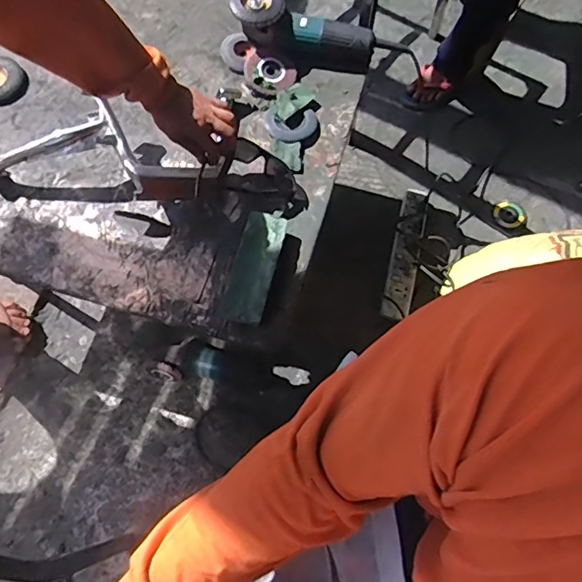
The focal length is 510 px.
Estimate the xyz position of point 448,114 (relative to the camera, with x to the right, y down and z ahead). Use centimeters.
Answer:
(45.6, -51.3, 147.2)

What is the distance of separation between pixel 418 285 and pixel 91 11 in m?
0.829

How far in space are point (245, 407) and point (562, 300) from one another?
96.8 cm

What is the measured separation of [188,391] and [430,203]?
0.770 m

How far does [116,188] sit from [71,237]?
11.3 cm

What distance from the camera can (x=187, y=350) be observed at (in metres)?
1.095

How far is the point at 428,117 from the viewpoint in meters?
1.458

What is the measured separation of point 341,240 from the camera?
124.9 cm

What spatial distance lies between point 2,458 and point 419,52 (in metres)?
1.577

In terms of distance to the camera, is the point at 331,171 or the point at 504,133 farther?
the point at 504,133

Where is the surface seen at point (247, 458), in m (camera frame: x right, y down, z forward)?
(-0.041, 0.158, 0.478)

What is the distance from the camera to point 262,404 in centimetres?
112.9

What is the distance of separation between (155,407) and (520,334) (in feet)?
3.336

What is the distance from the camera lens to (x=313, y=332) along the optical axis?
1.196 metres

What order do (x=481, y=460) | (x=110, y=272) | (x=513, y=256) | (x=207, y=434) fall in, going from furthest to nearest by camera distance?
(x=207, y=434), (x=513, y=256), (x=110, y=272), (x=481, y=460)

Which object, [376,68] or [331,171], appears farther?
[376,68]

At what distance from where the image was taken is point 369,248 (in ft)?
4.074

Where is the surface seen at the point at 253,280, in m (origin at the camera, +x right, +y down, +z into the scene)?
(-0.058, -0.016, 0.790)

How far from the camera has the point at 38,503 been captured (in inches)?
41.44

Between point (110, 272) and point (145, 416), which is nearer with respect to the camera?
point (110, 272)

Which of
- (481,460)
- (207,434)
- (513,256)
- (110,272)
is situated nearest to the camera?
(481,460)

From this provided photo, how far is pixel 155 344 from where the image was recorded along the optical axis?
1.151 m

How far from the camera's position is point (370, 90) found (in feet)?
4.829
